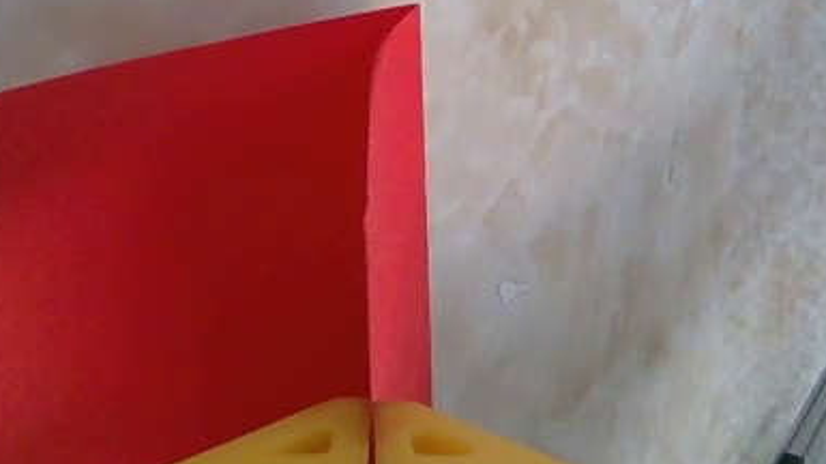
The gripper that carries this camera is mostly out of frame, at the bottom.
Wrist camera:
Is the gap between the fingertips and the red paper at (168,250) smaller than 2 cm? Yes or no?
No
